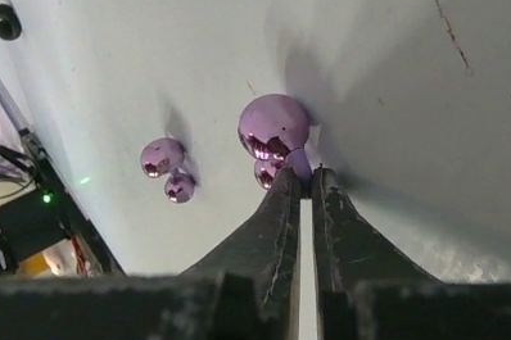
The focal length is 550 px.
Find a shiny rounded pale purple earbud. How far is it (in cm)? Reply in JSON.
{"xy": [274, 122], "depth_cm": 14.2}
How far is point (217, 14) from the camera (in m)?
0.161
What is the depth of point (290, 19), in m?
0.133
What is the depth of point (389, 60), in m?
0.112
